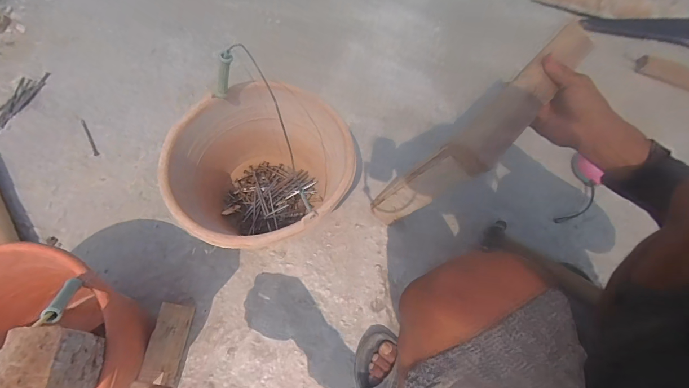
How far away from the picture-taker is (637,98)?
0.969 m

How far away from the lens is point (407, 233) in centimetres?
69.1

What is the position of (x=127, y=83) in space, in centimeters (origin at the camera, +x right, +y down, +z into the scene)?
(-53.1, -26.9, 81.2)

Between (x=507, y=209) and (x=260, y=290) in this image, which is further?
(x=507, y=209)

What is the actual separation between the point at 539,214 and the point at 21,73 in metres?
1.241

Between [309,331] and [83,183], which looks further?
[83,183]

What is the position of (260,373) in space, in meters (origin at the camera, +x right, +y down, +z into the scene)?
(-0.145, 0.309, 0.574)

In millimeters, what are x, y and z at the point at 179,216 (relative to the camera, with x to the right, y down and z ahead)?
(-229, 32, 461)

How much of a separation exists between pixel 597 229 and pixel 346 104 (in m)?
0.626

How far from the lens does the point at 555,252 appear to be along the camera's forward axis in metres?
0.682

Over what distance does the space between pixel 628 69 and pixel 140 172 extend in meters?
1.305

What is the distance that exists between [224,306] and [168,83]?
554 millimetres

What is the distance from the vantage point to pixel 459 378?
21.1cm

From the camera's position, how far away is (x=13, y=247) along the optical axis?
0.420 m

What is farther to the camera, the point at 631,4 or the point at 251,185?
the point at 631,4

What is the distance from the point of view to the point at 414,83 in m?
0.862

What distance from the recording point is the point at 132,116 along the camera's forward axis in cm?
77.4

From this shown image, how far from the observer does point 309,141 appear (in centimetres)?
65.5

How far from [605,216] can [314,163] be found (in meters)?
0.655

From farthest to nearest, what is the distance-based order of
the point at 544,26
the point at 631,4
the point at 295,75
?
1. the point at 631,4
2. the point at 544,26
3. the point at 295,75

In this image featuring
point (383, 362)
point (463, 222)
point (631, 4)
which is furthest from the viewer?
point (631, 4)

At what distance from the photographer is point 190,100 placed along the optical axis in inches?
30.37

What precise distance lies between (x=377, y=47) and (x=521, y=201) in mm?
547
